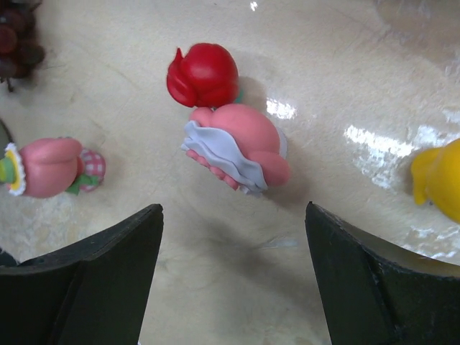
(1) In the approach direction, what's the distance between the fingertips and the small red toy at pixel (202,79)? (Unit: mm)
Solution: 44 millimetres
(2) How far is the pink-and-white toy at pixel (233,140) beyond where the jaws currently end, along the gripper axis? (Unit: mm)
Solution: 9 millimetres
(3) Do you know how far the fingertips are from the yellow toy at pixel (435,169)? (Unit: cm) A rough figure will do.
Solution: 9 centimetres
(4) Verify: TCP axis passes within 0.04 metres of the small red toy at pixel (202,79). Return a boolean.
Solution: false
